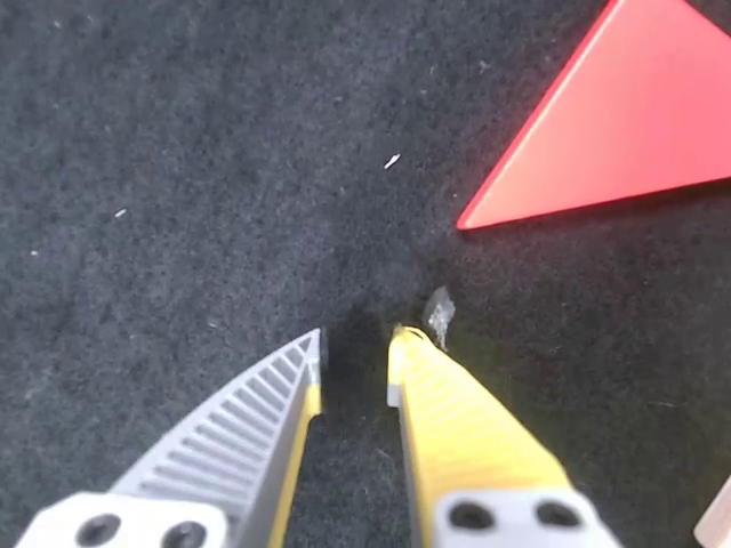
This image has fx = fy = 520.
The red triangle seen at (617, 127) has a depth from the camera of 0.12 metres.
The direct distance between the red triangle seen at (617, 127) and the point at (154, 340) works out to 0.12 metres.
In this image, the depth of the point at (154, 340) is roughly 0.13 metres.
Measured from the camera, the closer of the point at (342, 435) and the point at (514, 514) is the point at (514, 514).
Of the two, the point at (387, 218) and the point at (406, 409), the one nearest the camera is the point at (406, 409).
Relative to the camera, the point at (54, 91) sits at a depth of 0.12 metres.
In camera coordinates, the point at (601, 178) has a depth of 0.12 metres.
